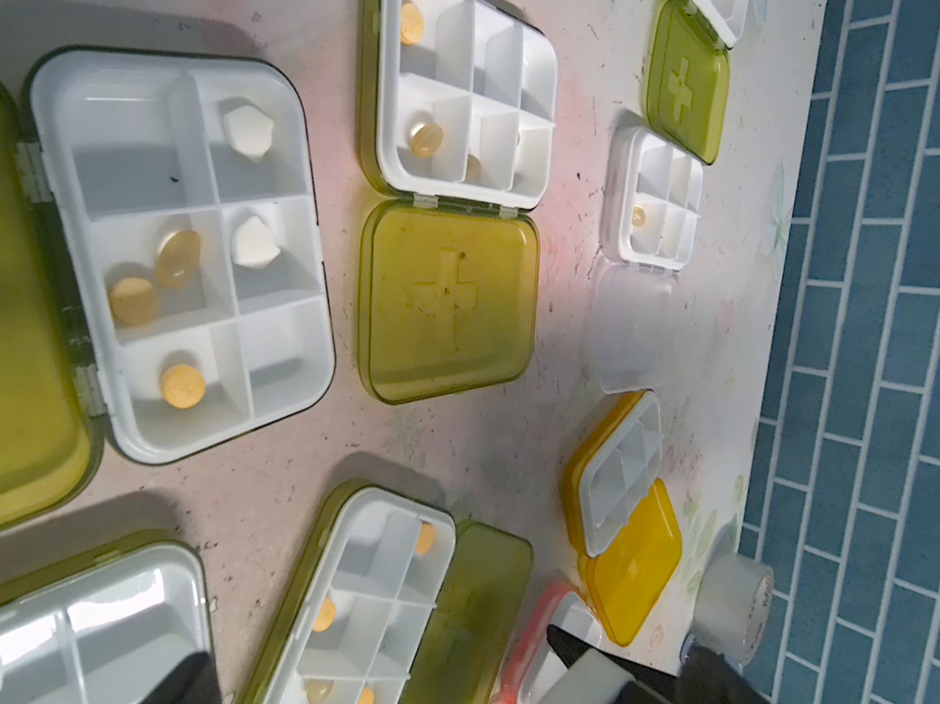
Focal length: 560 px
Guess how far the white tray at <146, 169> is from the lens.
a: 13.6 centimeters
b: 23.8 centimeters
a
Let me know whether the white tray at <146, 169> exceeds 10 centimeters in width.
a: No
b: Yes
a
